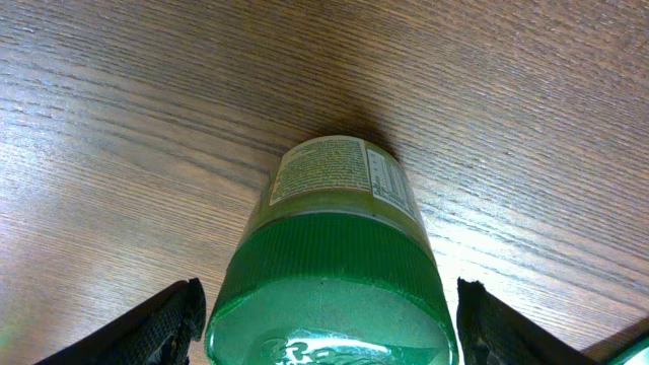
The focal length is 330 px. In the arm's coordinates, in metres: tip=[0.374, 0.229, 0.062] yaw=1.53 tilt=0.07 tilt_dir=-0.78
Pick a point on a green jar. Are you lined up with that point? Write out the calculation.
Green jar: pixel (332, 300)
Spot straight below the gripper: (320, 302)
Offset right in the picture ≈ 0.003 m
Offset up in the picture ≈ 0.016 m
Picture right, in the arm's axes = (cos(yaw), sin(yaw)) = (cos(1.53), sin(1.53)) = (0.041, 0.999)
Picture up, in the arm's axes = (-sin(yaw), cos(yaw)) = (-0.999, 0.041)
Move = offset right × picture right + offset up × picture up = 0.003 × (0.041, 0.999) + 0.016 × (-0.999, 0.041) = (-0.016, 0.004) m
Target = tip + move = (0.374, 0.229) + (-0.016, 0.004) = (0.358, 0.233) m
Length of the move = √((-0.016)² + 0.004²) = 0.016 m
Lined up (within 0.02 m)? 0.016 < 0.02, so yes
